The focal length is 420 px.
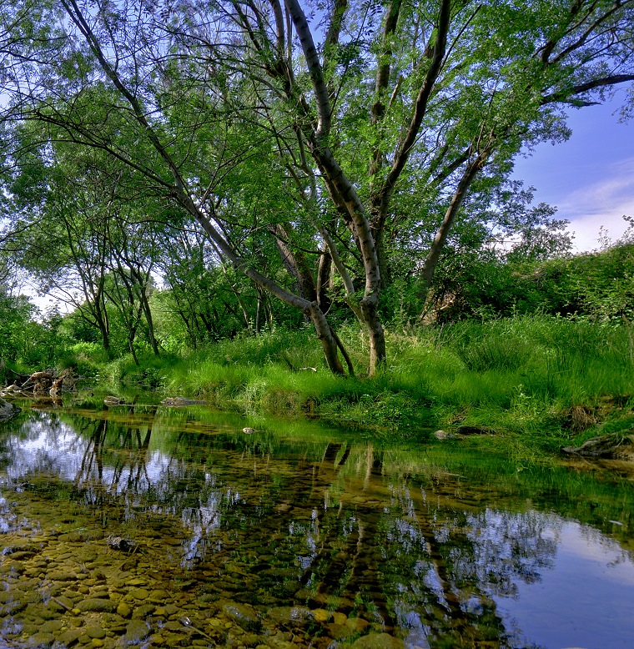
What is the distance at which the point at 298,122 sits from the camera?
7410mm

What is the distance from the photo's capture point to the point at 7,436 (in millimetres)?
6137

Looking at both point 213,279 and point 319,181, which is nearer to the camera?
point 319,181

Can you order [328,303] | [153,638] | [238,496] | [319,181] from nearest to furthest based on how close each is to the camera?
[153,638], [238,496], [319,181], [328,303]

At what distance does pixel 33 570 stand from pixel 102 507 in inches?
37.4

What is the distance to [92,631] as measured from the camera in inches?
67.0

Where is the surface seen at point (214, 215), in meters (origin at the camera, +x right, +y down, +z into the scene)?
(-2.35, -2.51, 9.77)

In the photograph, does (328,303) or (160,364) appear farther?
(160,364)

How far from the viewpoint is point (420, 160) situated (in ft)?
42.5

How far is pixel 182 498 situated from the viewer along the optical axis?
331cm

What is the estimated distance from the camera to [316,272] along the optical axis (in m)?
15.6

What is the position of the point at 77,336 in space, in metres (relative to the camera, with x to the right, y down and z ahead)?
(-17.08, 0.86, 30.30)

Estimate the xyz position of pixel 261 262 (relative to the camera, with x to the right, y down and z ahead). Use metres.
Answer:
(-1.42, -1.59, 10.84)

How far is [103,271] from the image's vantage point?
21094mm

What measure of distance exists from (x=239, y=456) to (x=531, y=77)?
9308 mm

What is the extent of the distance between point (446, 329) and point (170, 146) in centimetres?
753

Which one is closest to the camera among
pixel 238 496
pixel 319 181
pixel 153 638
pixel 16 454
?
pixel 153 638

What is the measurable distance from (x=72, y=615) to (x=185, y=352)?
18838 millimetres

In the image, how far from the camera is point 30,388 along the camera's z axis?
15836 mm

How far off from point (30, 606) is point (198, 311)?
19.5m

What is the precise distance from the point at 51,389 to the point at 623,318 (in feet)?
52.4

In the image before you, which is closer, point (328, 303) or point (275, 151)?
point (275, 151)

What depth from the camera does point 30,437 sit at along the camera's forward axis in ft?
20.2
